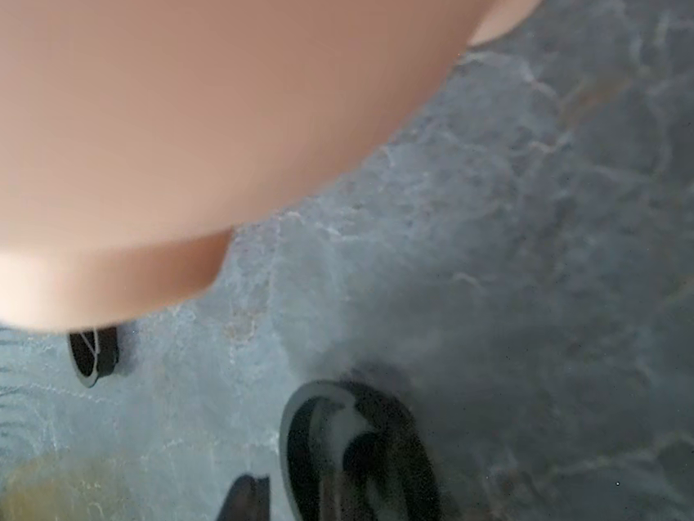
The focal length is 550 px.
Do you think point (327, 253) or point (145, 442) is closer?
point (327, 253)

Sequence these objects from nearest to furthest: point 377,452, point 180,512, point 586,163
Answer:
point 586,163, point 377,452, point 180,512

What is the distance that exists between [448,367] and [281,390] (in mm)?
47

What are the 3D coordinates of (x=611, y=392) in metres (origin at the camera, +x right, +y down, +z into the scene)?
(0.033, 0.015, 0.076)

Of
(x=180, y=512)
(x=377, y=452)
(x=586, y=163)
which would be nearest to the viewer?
(x=586, y=163)

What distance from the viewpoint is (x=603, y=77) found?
70 mm

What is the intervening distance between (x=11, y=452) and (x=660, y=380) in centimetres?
37.6

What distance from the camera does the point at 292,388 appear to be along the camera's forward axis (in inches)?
4.88

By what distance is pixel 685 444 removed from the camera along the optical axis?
0.234ft

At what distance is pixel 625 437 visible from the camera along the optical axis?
0.249 feet

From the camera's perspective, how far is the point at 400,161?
0.093 meters

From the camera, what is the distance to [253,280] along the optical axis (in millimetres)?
129

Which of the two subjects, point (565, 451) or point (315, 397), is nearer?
point (565, 451)

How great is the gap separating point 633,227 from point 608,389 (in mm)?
20

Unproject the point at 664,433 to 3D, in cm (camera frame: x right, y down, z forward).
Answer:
(3.7, 1.9, 7.3)

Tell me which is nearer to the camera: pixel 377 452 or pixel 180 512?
pixel 377 452

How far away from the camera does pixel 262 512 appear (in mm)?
92

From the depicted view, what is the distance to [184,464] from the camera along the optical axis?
6.57 inches

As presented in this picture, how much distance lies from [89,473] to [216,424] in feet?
0.389

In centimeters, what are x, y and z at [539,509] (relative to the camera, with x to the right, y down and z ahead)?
(2.7, 3.2, 8.6)

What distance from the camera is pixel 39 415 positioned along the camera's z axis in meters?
0.282

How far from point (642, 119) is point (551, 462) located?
0.045 m
